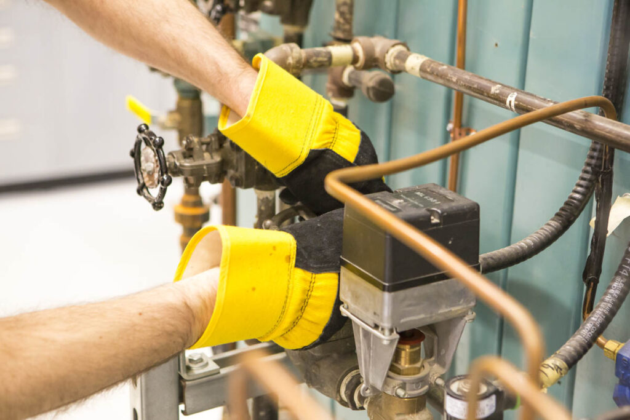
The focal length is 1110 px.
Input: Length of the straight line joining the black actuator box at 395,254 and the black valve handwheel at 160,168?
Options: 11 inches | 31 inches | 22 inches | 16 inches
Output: 16 inches
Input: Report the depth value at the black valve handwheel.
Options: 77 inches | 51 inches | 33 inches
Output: 51 inches
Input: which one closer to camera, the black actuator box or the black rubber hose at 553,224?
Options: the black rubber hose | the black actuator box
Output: the black actuator box
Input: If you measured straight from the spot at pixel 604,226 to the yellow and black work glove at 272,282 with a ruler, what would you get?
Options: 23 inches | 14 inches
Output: 14 inches
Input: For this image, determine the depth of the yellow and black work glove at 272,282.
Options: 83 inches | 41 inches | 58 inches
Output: 41 inches
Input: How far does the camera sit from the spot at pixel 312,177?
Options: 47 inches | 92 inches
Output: 47 inches
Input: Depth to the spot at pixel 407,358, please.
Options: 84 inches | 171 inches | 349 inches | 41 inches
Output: 41 inches
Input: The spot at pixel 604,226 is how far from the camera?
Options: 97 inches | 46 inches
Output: 46 inches
